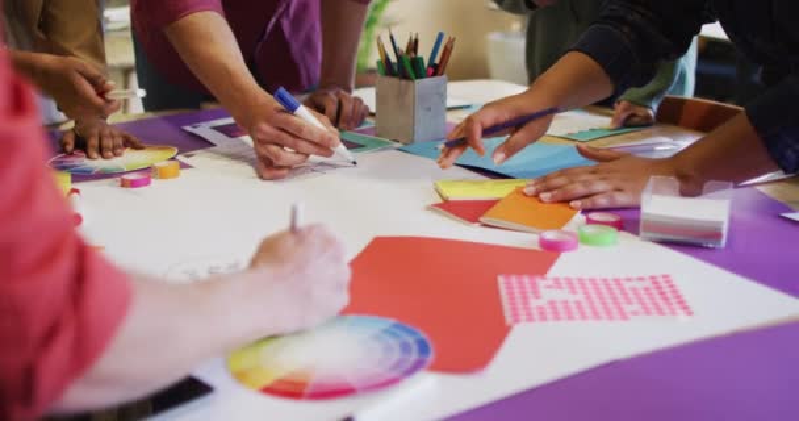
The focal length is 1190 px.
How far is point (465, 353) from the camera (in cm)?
110.5
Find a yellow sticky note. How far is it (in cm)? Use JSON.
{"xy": [477, 188], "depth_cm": 148.3}
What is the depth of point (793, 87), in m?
1.40
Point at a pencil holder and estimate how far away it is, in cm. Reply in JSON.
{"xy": [411, 108], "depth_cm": 171.8}
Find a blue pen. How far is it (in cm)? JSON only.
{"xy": [507, 125], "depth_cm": 159.4}
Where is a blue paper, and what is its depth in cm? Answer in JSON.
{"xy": [515, 163], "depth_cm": 161.7}
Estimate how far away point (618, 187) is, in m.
1.45
